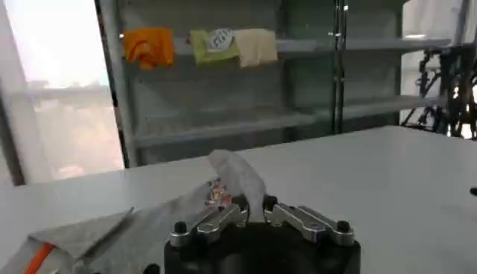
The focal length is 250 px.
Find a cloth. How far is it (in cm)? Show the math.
Location: (147, 42)
Edges: (125, 51), (173, 46)
Span in the image = sqrt((173 - 125)^2 + (51 - 46)^2) = 48 px
Real span: about 17.8 cm
Depth = focal length * real span / span in the image = 250 * 17.8 / 48 = 92.7 cm
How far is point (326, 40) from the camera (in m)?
1.152
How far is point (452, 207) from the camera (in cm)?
31.3
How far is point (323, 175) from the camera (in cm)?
42.8
